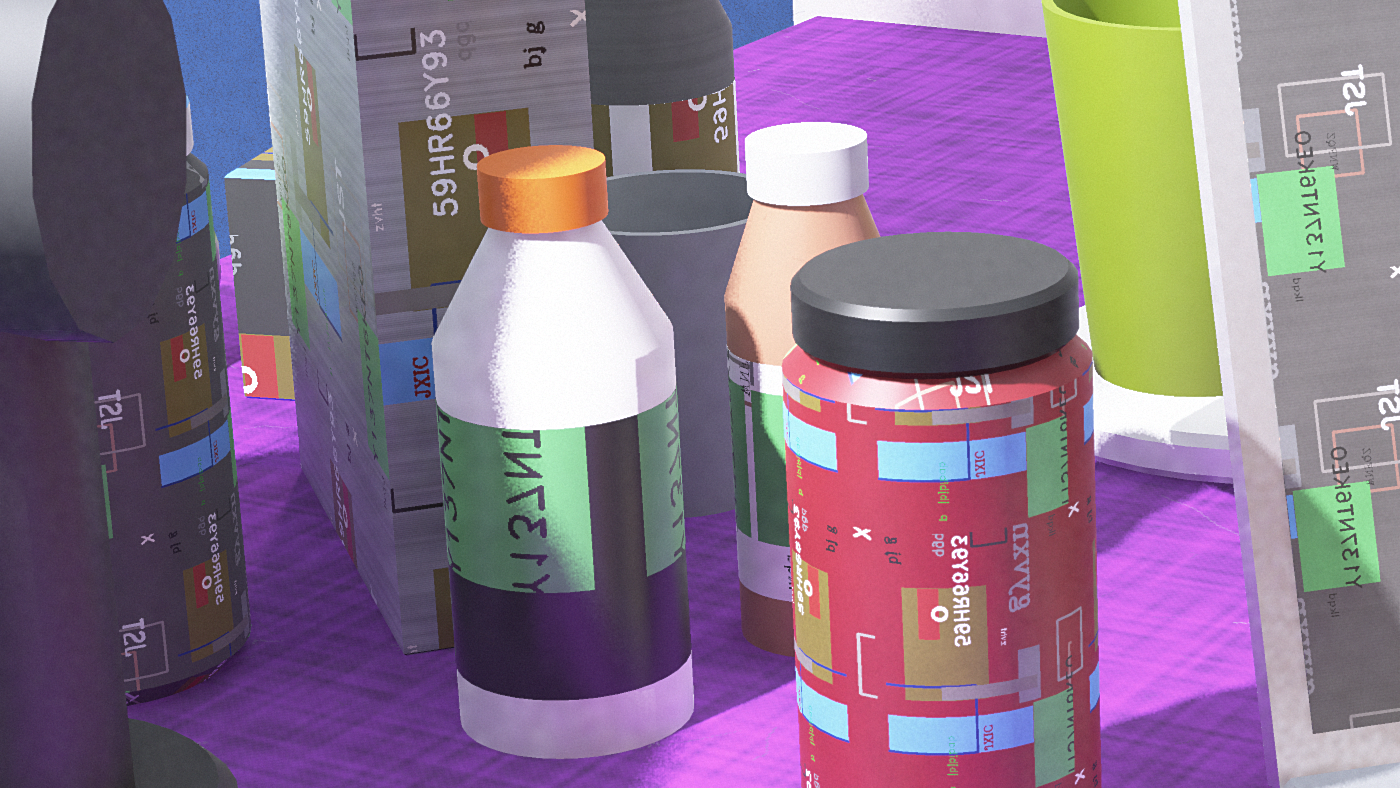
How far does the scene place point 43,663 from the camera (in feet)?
2.630

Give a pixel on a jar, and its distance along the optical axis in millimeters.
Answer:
(942, 516), 809 millimeters

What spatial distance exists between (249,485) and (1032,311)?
0.381 m

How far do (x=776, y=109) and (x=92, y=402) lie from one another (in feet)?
2.392

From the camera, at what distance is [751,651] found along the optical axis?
3.242 ft

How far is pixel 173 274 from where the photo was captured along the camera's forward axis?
94.8cm

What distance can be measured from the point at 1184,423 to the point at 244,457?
0.903ft

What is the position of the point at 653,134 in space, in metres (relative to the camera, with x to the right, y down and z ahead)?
(-0.014, -0.076, 1.143)

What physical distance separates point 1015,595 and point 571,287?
0.476ft

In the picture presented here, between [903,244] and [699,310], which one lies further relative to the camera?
[699,310]

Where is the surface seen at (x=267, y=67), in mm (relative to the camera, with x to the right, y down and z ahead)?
(-121, -91, 1097)

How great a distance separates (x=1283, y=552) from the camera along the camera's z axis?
86.9cm

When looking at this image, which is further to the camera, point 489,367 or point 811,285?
point 489,367

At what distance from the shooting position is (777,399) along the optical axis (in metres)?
0.962

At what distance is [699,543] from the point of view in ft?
3.490

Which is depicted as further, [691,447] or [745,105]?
[745,105]

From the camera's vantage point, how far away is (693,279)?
1.054 metres

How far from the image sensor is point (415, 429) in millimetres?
979
